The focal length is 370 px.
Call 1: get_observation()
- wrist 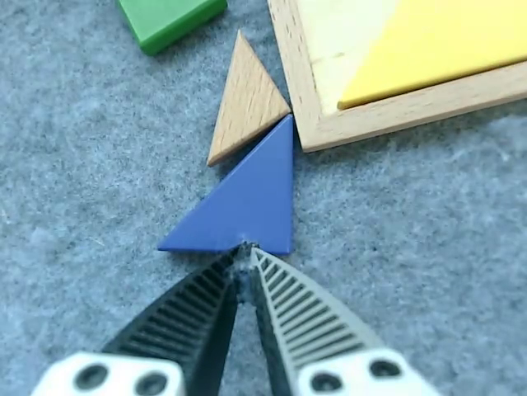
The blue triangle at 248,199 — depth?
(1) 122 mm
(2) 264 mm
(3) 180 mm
(1) 122 mm

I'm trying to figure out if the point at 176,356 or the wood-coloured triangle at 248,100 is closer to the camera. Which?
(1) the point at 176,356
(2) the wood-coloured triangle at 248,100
(1) the point at 176,356

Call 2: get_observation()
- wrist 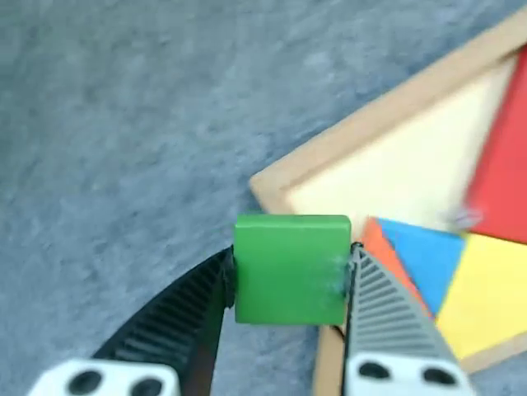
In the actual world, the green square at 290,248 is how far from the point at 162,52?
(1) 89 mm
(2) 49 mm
(1) 89 mm

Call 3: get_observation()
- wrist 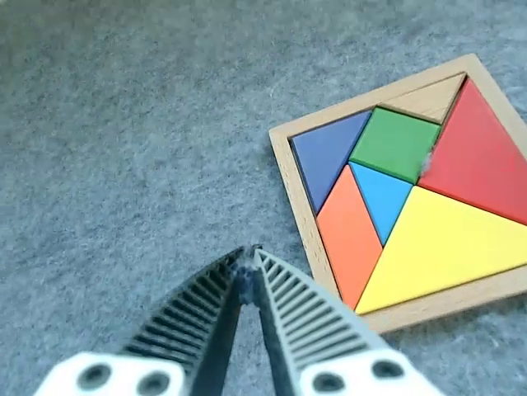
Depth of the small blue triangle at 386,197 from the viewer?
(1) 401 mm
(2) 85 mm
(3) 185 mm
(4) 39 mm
(3) 185 mm

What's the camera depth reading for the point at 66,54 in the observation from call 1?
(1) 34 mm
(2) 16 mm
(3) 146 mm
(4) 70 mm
(3) 146 mm

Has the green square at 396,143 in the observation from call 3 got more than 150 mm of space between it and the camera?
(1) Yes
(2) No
(1) Yes

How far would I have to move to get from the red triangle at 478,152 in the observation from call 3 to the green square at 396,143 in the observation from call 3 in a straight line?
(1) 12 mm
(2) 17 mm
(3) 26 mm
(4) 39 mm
(4) 39 mm

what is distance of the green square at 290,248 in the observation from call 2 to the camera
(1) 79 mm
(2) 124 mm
(2) 124 mm

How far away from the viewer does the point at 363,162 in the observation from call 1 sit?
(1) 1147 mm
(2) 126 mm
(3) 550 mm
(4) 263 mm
(2) 126 mm

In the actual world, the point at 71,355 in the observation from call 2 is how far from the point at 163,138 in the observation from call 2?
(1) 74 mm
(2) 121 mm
(2) 121 mm

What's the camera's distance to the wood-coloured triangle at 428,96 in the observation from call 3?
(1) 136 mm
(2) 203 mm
(2) 203 mm

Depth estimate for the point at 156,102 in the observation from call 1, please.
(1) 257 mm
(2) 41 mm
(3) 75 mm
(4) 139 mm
(4) 139 mm

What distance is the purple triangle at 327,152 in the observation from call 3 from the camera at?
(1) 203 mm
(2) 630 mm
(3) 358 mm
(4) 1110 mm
(1) 203 mm

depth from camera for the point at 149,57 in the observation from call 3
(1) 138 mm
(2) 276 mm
(2) 276 mm

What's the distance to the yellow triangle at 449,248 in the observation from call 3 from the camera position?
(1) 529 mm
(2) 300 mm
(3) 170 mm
(3) 170 mm

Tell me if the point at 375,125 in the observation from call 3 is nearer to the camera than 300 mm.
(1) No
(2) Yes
(2) Yes

